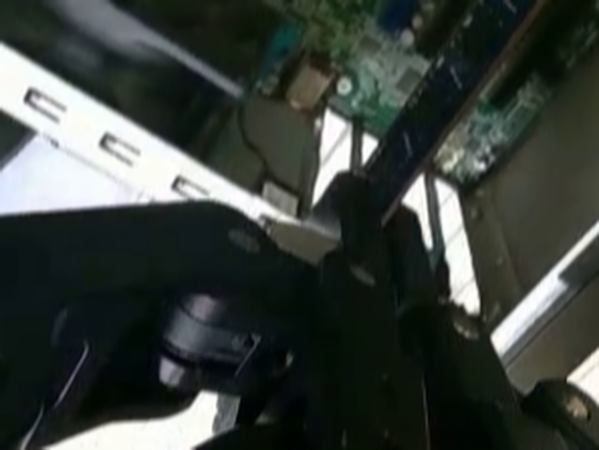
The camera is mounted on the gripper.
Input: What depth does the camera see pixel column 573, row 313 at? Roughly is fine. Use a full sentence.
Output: The camera is separated from pixel column 573, row 313 by 24 cm.
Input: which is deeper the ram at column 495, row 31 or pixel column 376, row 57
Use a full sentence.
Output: Given the ram at column 495, row 31 and pixel column 376, row 57, the farther one from the lens is pixel column 376, row 57.
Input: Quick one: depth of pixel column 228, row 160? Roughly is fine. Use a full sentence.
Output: Along the camera's viewing axis, pixel column 228, row 160 is 24 cm out.
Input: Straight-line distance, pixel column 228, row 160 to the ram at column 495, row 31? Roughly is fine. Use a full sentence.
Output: In the real scene, pixel column 228, row 160 and the ram at column 495, row 31 are separated by 11 cm, point to point.
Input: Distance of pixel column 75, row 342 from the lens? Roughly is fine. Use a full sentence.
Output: Along the camera's viewing axis, pixel column 75, row 342 is 9 cm out.
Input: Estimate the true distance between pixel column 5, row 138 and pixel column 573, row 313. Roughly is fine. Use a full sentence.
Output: The real-world distance between pixel column 5, row 138 and pixel column 573, row 313 is approximately 26 cm.
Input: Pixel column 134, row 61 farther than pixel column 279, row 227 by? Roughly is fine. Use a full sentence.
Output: Pixel column 134, row 61 sits deeper in the scene than pixel column 279, row 227, by 9 cm.
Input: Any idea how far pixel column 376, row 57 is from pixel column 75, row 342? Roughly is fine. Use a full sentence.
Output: The 3D distance between pixel column 376, row 57 and pixel column 75, row 342 comes to 29 cm.
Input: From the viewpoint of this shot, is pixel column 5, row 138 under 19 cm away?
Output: no
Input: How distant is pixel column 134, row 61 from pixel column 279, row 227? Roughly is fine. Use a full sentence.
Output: The distance from pixel column 279, row 227 to pixel column 134, row 61 is 11 cm.
